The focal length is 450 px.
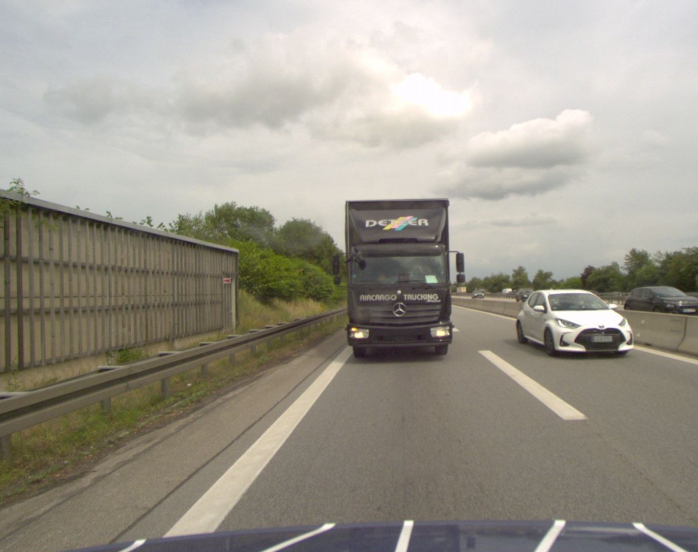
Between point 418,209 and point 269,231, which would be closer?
point 418,209

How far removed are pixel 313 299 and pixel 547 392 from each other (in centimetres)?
3473

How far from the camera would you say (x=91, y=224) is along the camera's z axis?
28.1 feet

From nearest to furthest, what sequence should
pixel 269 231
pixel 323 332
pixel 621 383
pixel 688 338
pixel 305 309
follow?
pixel 621 383 → pixel 688 338 → pixel 323 332 → pixel 305 309 → pixel 269 231

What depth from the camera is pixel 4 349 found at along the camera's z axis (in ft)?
22.5

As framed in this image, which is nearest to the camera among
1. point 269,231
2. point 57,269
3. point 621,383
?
point 621,383

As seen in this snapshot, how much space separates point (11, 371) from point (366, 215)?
290 inches

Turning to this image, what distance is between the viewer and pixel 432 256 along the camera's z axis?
9.58m

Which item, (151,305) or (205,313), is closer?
(151,305)

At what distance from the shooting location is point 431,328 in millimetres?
9540

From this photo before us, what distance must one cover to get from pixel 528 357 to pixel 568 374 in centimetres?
209

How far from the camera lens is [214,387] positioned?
812 centimetres

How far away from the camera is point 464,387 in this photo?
7270 mm

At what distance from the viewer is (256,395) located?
7.74m

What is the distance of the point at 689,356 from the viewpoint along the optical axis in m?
8.55

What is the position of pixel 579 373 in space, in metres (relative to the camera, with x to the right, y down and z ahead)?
(4.44, 1.85, 7.96)

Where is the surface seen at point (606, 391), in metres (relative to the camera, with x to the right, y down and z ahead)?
(4.03, 1.80, 6.40)

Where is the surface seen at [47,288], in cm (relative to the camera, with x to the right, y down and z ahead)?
(-458, 22, 768)

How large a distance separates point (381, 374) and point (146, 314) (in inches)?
207

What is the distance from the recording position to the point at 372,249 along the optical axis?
995cm

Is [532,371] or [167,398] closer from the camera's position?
[167,398]

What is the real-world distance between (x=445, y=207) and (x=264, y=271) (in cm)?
1512

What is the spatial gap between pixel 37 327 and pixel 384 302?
5746 mm
